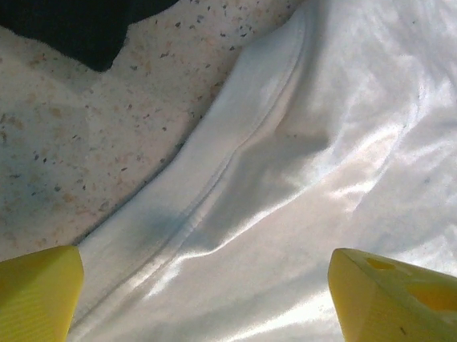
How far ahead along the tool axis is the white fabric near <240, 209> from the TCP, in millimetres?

It's 48 mm.

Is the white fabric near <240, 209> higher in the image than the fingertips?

Yes.

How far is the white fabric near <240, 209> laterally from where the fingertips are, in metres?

Estimate: 0.016 m right.

